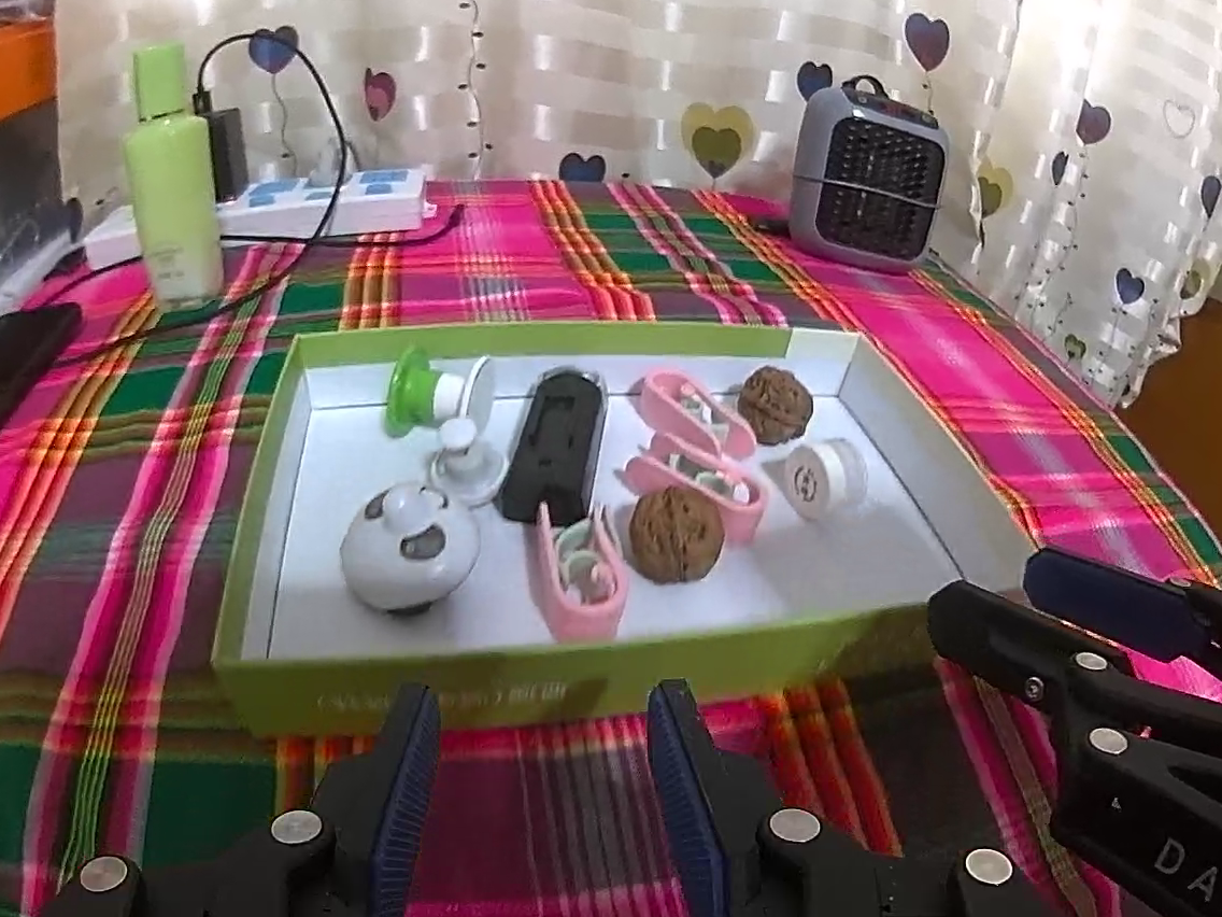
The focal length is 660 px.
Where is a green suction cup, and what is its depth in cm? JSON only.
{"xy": [406, 390], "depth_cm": 22.4}
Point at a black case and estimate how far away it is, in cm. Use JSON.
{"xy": [556, 456], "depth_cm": 20.8}
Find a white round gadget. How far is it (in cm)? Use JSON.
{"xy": [409, 556], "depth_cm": 17.6}
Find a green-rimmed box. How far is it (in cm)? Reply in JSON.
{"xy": [919, 449], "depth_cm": 23.1}
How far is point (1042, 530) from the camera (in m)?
0.232
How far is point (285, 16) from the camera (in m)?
0.400
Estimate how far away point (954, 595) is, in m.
0.128
